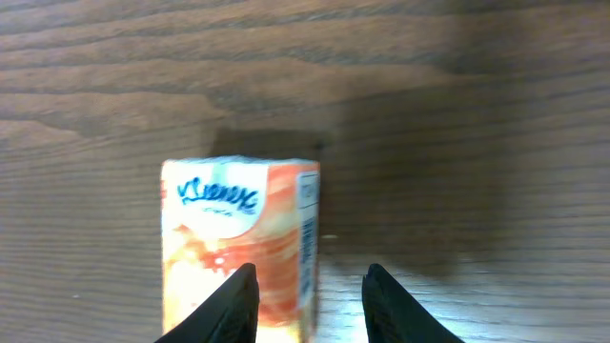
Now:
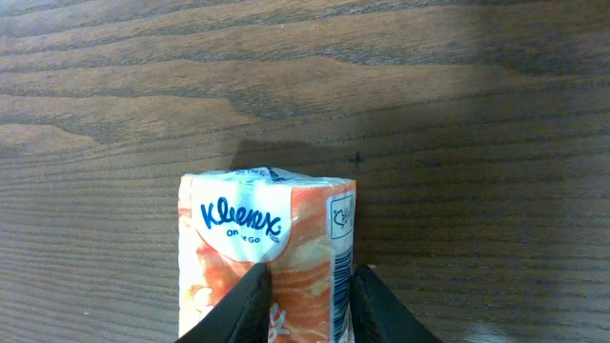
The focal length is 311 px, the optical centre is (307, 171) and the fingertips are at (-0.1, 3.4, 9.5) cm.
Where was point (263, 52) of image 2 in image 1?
[235, 53]
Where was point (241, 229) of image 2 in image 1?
[215, 203]
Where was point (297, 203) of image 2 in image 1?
[272, 178]
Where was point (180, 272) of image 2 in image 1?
[163, 251]
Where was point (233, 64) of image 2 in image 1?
[208, 63]
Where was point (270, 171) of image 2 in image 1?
[243, 156]
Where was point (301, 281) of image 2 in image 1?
[273, 248]
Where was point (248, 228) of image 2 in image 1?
[221, 202]
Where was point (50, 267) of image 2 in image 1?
[39, 256]
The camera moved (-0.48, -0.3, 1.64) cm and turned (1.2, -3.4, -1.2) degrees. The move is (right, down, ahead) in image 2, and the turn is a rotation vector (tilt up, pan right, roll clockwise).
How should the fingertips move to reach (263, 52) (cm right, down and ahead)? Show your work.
Same point in image 1: (235, 53)
Lens distortion: small
Corrected for the turn = (235, 53) rotated by (-1.2, 3.4, 1.2) degrees = (257, 60)
Parallax in y = 60 - 52 = 8 px, too small to triangulate
Depth: about 11.5 cm
Right of the camera = (x - centre x) * depth / focal length = (263 - 307) * 11.5 / 311 = -1.6 cm
Down from the camera = (y - centre y) * depth / focal length = (52 - 171) * 11.5 / 311 = -4.4 cm
Offset = (right, down, depth) - fingertips = (-1.6, -4.4, 11.5) - (-0.1, 3.4, 9.5) = (-1.5, -7.8, 2.0) cm
Between the fingers? no
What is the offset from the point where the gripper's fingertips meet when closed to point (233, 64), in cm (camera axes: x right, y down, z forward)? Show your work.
Same point in image 1: (208, 63)
Lens distortion: small
Corrected for the turn = (208, 63) rotated by (-1.2, 3.4, 1.2) degrees = (231, 70)
Parallax in y = 70 - 64 = 6 px, too small to triangulate
Depth: about 12.0 cm
Right of the camera = (x - centre x) * depth / focal length = (233 - 307) * 12.0 / 311 = -2.9 cm
Down from the camera = (y - centre y) * depth / focal length = (64 - 171) * 12.0 / 311 = -4.1 cm
Offset = (right, down, depth) - fingertips = (-2.9, -4.1, 12.0) - (-0.1, 3.4, 9.5) = (-2.8, -7.5, 2.5) cm
Between the fingers? no
